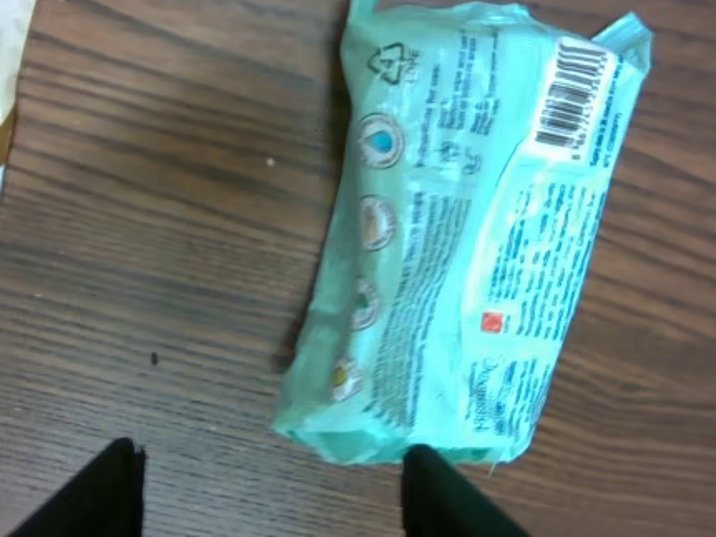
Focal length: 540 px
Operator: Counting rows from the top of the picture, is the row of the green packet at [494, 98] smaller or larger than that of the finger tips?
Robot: smaller
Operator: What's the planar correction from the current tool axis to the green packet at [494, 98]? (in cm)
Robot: right: 4.7 and up: 5.6
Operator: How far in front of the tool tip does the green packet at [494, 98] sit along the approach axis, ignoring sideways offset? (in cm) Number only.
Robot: 5.6
